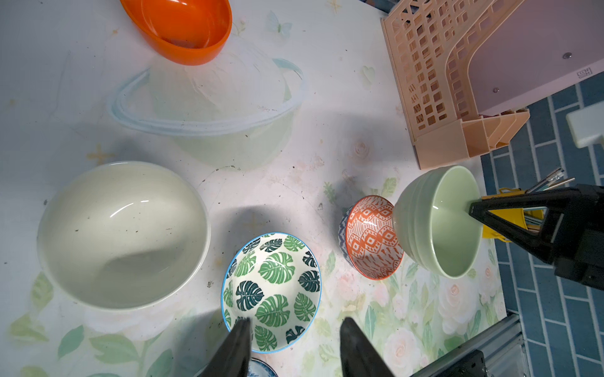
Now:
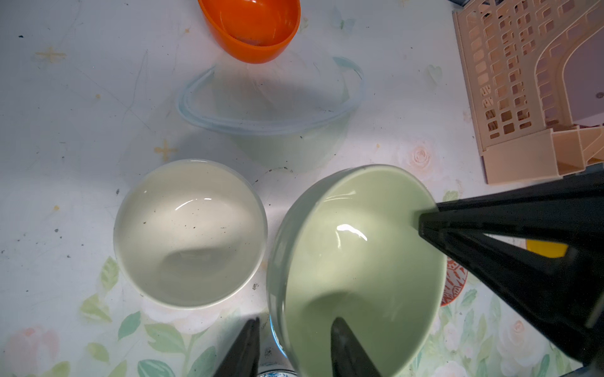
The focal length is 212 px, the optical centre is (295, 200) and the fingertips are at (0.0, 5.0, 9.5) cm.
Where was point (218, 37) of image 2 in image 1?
[149, 39]
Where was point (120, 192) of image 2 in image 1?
[48, 201]
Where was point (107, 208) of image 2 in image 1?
[34, 220]
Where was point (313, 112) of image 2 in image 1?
[257, 111]
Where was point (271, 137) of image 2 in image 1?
[216, 137]
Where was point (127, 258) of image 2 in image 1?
[57, 268]
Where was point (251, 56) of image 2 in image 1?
[187, 58]
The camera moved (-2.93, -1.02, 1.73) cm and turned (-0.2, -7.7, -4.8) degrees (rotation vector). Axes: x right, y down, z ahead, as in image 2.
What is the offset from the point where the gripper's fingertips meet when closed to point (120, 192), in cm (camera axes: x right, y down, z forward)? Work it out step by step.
Match in image 1: (48, 201)
Lens distortion: small, but non-square pixels can throw off triangulation
Estimated depth ≈ 22.5 cm
Right of the camera = (x - centre x) · depth / focal length = (120 - 295) · 22.5 / 212 = -18.6 cm
Down from the camera = (y - centre y) · depth / focal length = (192 - 200) · 22.5 / 212 = -0.8 cm
Offset = (right, down, depth) - fingertips = (-18.6, -0.8, 22.5) - (0.0, 5.0, 9.5) = (-18.6, -5.8, 13.0) cm
Would closing now pinch that exact spot? no
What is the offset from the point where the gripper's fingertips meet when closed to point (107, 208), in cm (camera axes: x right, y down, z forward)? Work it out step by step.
Match in image 1: (34, 220)
Lens distortion: small
With the camera's turn undone = (34, 220) rotated by (0.2, 7.7, 4.8) degrees = (95, 199)
Parallax in x = 95 - 107 = -12 px
Pixels from centre = 95 - 295 = -200 px
Depth = (focal length · move right - pixels from centre · move ahead) / parallax = (212 · (-2.93) - (-200) · 1.73) / (-12) = (-621.16 - (-346)) / (-12) = -275.16 / (-12) = 22.9 cm
Right of the camera ≈ -20.4 cm
Down from the camera ≈ 0.7 cm
Offset = (right, down, depth) - fingertips = (-20.4, 0.7, 22.9) - (0.0, 5.0, 9.5) = (-20.4, -4.3, 13.4) cm
Would closing now pinch that exact spot? no
